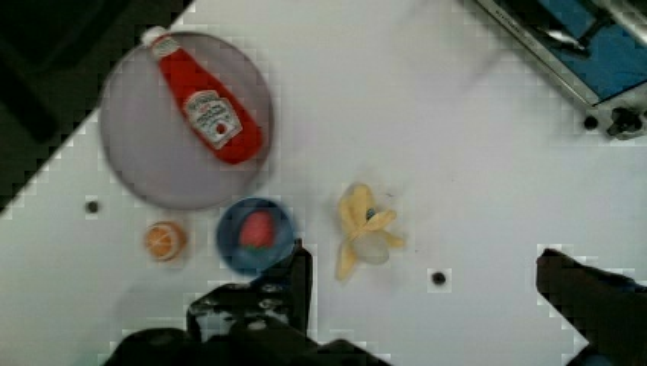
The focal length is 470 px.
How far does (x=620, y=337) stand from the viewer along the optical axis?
0.404 feet

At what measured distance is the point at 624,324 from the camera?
0.397 feet

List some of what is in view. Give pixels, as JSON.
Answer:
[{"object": "banana", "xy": [363, 231]}]

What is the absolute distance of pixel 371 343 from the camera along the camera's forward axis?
1.846ft

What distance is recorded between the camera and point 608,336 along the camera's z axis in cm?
12.8

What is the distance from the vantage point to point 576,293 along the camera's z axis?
14.6 centimetres

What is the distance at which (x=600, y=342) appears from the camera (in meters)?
0.132

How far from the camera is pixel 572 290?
0.147m
